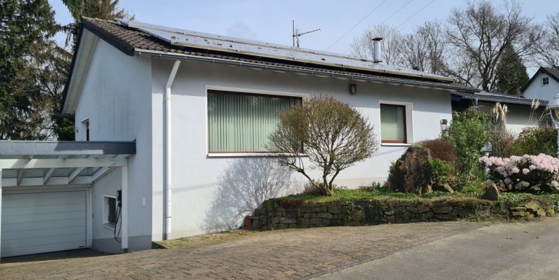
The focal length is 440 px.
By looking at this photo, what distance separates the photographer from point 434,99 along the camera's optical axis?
14.0 metres

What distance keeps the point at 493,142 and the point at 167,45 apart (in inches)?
387

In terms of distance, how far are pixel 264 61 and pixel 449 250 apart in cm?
644

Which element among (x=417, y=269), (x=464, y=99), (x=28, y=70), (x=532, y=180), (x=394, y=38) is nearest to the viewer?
(x=417, y=269)

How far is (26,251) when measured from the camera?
13.3 metres

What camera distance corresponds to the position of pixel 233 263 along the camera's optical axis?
6.08m

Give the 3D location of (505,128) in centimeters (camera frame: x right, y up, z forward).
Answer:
(714, 35, 1386)

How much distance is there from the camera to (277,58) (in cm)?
1116

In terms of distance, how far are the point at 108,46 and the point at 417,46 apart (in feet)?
105

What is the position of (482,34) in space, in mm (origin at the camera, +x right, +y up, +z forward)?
(18106, 9430, 39205)

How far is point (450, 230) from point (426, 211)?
1.20 meters

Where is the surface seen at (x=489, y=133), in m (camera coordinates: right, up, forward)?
(5.29, 0.16, 11.07)

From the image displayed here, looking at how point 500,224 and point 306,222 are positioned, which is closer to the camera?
point 500,224

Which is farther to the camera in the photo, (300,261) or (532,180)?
(532,180)

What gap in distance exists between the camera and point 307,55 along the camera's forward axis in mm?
13149

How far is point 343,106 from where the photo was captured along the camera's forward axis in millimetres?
9658

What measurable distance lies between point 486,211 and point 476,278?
11.8 ft

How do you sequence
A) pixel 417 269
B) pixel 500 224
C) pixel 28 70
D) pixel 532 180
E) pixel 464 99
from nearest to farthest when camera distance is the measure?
1. pixel 417 269
2. pixel 500 224
3. pixel 532 180
4. pixel 464 99
5. pixel 28 70

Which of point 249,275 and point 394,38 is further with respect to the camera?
point 394,38

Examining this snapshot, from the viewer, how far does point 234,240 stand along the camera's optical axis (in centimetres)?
855

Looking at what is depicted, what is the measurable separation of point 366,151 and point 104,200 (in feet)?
25.6

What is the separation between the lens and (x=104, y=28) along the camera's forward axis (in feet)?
38.1

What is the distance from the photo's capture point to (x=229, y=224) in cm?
1011
